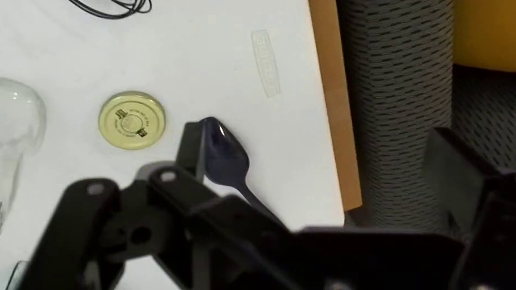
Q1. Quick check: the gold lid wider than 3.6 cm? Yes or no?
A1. Yes.

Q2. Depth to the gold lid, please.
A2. I'd say 41.1 cm.

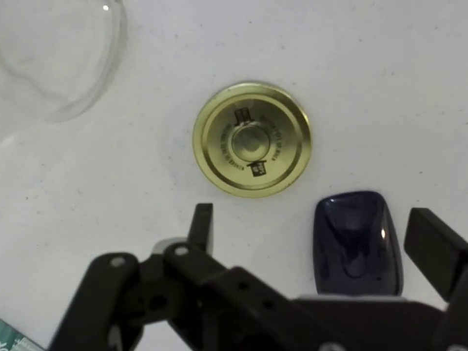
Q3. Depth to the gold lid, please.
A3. I'd say 19.7 cm.

